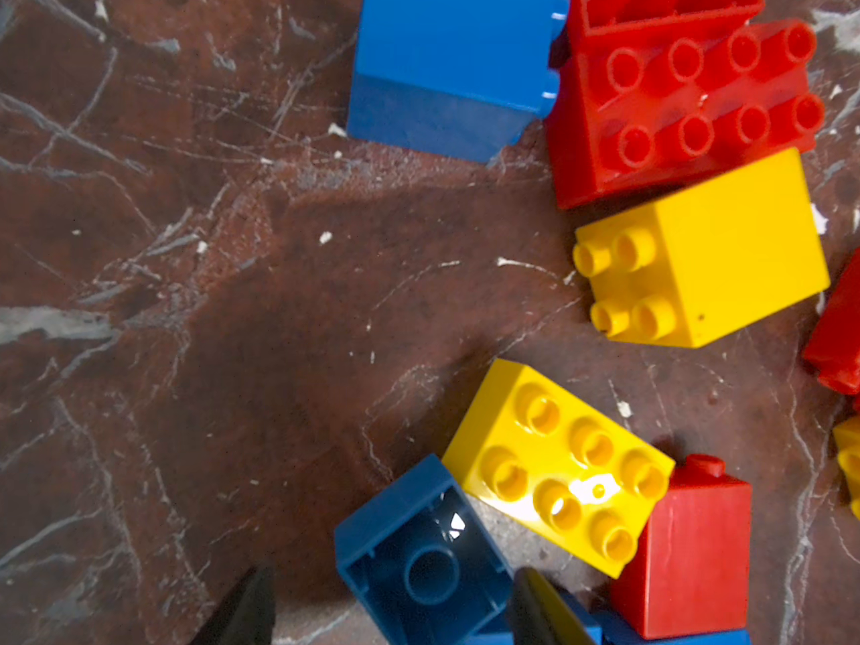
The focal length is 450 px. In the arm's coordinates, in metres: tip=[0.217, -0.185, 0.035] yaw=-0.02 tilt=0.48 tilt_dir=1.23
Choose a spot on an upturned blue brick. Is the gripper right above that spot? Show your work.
Upturned blue brick: at (422, 564)
Where the gripper would land: (380, 570)
Error right in the image ≈ 0.010 m
Error up in the image ≈ 0.000 m
Image right, in the arm's axes = (cos(yaw), sin(yaw)) = (cos(-0.02), sin(-0.02)) = (1.000, -0.020)
Image up, in the arm's axes = (-sin(yaw), cos(yaw)) = (0.020, 1.000)
Move = error right × image right + error up × image up = 0.010 × (1.000, -0.020) + 0.000 × (0.020, 1.000) = (0.010, 0.000) m
New position = tip + move = (0.217, -0.185) + (0.010, 0.000) = (0.227, -0.185) m
Length of the move = √(0.010² + 0.000²) = 0.010 m
Lined up (within 0.02 m)? 0.010 < 0.02, so yes
